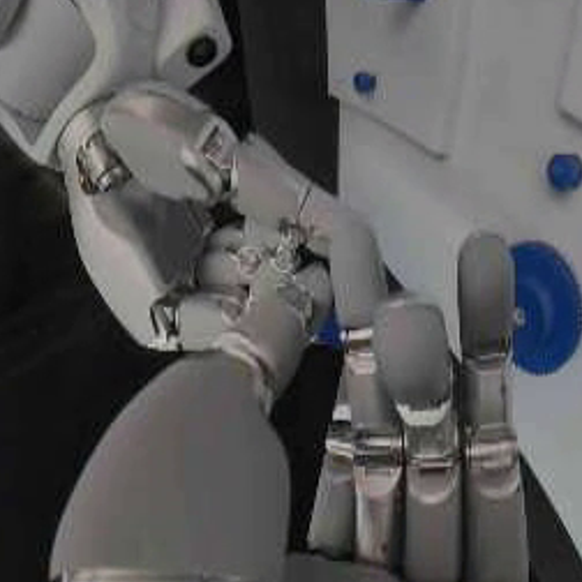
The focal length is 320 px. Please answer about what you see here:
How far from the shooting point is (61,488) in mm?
586

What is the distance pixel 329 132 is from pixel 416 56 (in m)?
0.163

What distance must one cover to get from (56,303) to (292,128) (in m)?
1.201

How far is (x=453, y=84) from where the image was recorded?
0.158 m

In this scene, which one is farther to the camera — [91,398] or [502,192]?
[91,398]

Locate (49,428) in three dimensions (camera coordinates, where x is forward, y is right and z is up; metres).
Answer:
(0.709, -0.695, -0.274)

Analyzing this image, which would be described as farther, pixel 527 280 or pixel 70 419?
pixel 70 419

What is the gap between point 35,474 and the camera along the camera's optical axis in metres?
0.612

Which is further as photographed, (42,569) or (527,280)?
(42,569)

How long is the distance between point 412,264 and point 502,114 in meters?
0.129

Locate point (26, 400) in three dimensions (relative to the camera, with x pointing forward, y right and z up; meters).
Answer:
(0.787, -0.863, -0.233)

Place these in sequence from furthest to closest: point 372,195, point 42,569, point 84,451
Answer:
1. point 84,451
2. point 42,569
3. point 372,195

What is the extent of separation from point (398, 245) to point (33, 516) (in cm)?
89.6

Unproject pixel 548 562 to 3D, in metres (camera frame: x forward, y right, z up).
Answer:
(0.131, 0.174, -0.134)

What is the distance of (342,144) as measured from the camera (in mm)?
302

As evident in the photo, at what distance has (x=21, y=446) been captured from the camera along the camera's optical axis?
2.203ft

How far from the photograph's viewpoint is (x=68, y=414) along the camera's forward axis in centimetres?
73.8

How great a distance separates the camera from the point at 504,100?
134 mm

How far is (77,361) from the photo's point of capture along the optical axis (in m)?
0.871

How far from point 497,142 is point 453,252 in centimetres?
7.2

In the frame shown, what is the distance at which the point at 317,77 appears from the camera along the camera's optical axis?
31.4 cm

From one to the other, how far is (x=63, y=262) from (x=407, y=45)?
1.608 m

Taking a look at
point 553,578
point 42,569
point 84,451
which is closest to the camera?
point 553,578
